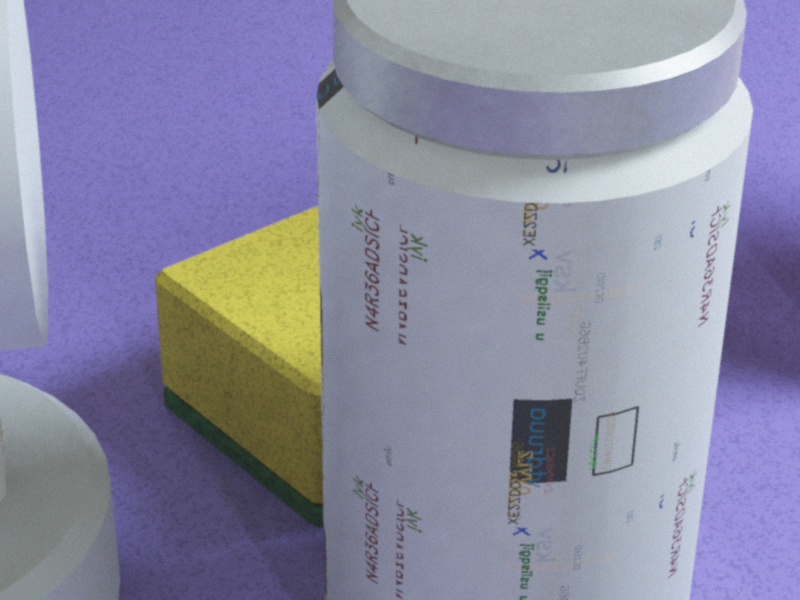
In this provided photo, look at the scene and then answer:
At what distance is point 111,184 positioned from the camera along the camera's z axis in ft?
1.798

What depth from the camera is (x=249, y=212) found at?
1.755 ft

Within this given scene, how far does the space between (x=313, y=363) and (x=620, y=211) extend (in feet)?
0.413

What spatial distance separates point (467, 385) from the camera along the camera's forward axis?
0.310m

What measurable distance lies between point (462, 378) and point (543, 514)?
32 millimetres

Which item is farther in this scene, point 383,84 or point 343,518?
point 343,518

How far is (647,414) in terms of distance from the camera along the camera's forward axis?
12.53 inches

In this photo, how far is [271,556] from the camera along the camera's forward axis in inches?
16.06

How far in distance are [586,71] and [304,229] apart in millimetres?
176

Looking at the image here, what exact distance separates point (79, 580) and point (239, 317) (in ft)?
0.263

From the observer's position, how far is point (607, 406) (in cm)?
31.3

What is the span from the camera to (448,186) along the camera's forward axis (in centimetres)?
29.1

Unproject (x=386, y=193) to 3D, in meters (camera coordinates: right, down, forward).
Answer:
(-0.002, -0.017, 0.299)

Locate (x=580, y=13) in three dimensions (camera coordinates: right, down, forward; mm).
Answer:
(30, -47, 301)

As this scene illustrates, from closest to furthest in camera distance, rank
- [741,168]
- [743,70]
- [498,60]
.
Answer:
1. [498,60]
2. [741,168]
3. [743,70]

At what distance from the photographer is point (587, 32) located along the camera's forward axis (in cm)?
29.4

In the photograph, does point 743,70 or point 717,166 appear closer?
point 717,166

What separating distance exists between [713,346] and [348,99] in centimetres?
8.0

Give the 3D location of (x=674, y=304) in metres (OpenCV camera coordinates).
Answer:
(0.047, 0.001, 0.308)

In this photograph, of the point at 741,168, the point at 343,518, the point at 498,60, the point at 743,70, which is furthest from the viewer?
the point at 743,70

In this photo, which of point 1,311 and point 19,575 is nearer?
point 1,311

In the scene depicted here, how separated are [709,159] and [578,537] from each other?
0.244 feet

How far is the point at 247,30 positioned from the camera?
640 millimetres
